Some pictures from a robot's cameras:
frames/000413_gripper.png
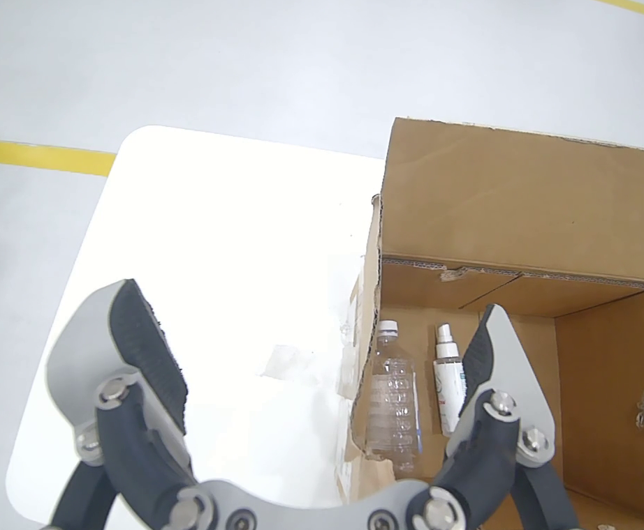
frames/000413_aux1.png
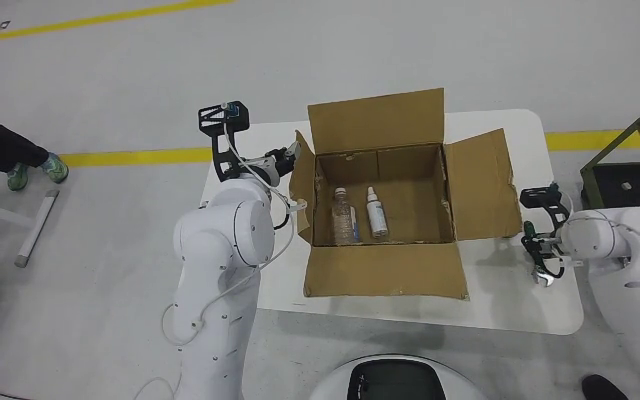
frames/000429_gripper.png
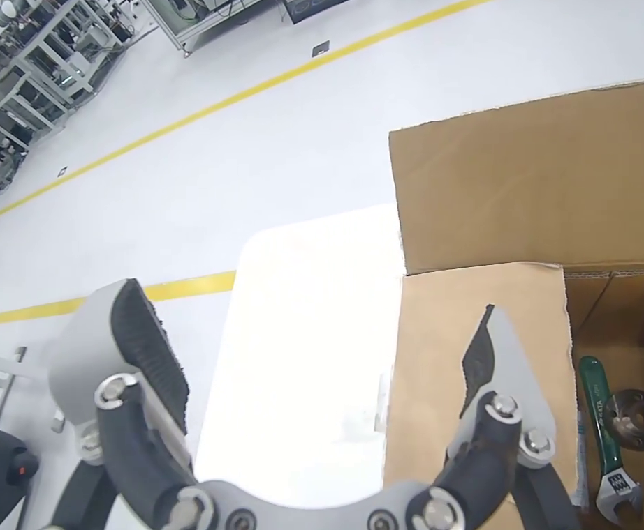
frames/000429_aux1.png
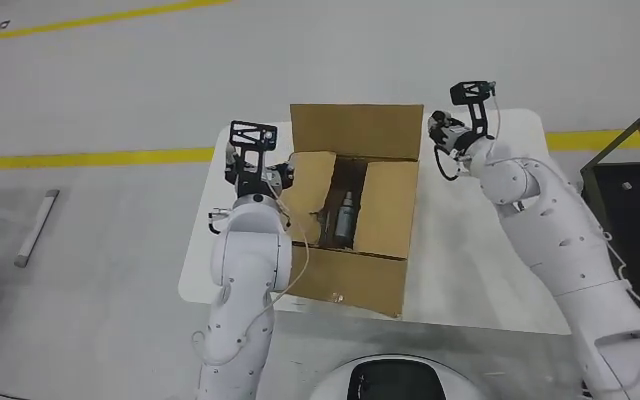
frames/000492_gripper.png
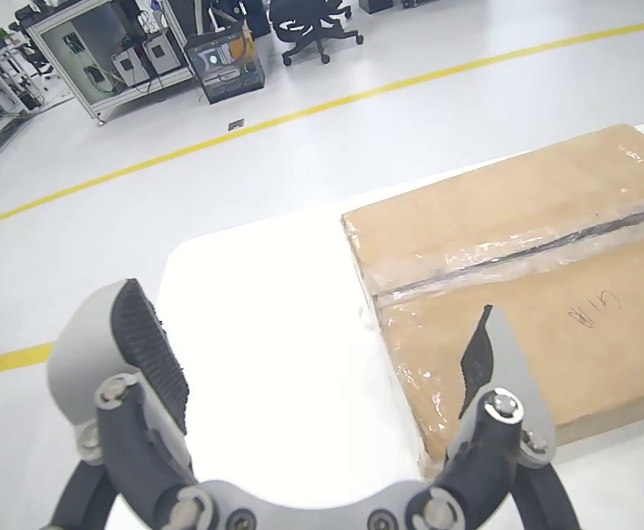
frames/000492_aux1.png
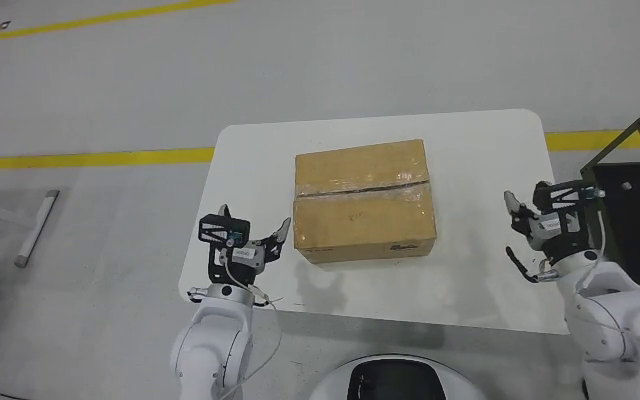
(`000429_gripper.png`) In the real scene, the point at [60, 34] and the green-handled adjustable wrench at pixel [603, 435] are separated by 592.8 cm, point to point.
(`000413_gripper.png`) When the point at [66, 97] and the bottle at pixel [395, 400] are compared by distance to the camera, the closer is the bottle at pixel [395, 400].
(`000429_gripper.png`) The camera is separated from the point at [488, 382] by 9.0 cm.
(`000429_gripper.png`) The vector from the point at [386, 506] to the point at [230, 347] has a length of 52.4 cm.
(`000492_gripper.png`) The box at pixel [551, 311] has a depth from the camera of 23.0 cm.
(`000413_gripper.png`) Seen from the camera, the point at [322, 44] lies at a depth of 143.9 cm.
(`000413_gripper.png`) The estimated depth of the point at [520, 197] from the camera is 28.9 cm.
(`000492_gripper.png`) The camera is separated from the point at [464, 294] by 25.5 cm.
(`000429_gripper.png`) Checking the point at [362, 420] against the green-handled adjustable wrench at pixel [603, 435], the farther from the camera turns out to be the point at [362, 420].
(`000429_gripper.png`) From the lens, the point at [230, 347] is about 54.6 cm away.
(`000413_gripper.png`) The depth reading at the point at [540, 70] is 144.8 cm.
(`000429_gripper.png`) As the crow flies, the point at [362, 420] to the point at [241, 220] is 139.3 cm.
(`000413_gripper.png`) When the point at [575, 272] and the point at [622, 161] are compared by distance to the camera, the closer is the point at [622, 161].
